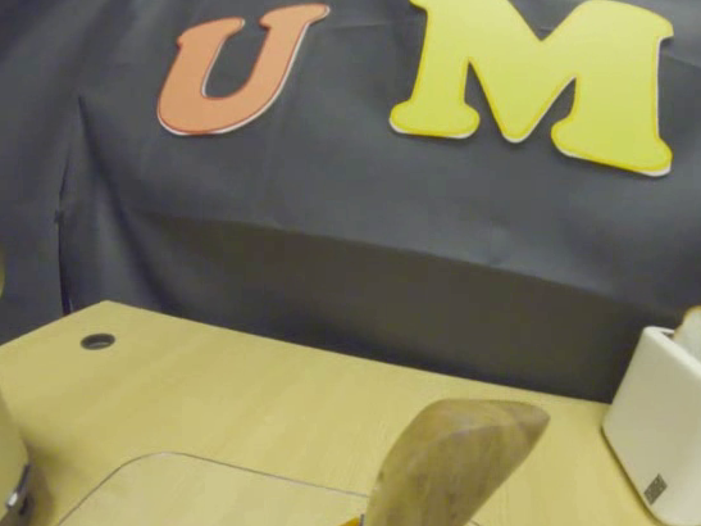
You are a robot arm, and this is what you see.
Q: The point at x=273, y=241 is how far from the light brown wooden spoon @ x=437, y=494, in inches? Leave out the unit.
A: 22.9
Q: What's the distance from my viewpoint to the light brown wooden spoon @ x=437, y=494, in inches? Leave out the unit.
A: 2.9
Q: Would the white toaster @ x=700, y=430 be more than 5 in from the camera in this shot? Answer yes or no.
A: Yes
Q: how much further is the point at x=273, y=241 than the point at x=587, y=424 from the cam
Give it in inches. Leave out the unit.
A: 8.4
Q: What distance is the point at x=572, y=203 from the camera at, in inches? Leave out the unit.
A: 18.3
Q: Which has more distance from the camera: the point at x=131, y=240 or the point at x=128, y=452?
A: point at x=131, y=240
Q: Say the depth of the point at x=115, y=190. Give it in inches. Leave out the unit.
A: 30.4
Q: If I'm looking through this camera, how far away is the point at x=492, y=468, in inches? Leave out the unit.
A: 2.9
